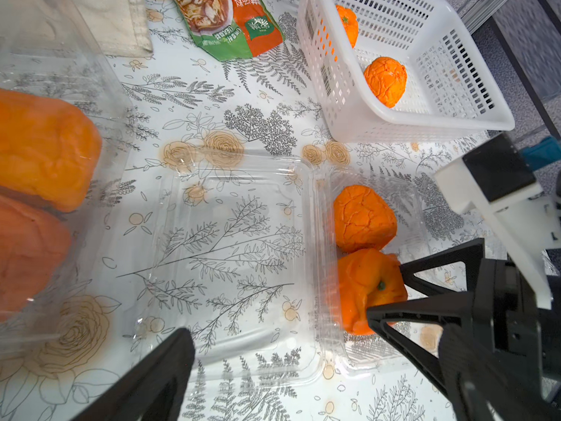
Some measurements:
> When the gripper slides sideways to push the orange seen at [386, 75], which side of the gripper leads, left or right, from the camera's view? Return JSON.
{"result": "right"}
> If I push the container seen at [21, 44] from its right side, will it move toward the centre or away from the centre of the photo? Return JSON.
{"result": "away from the centre"}
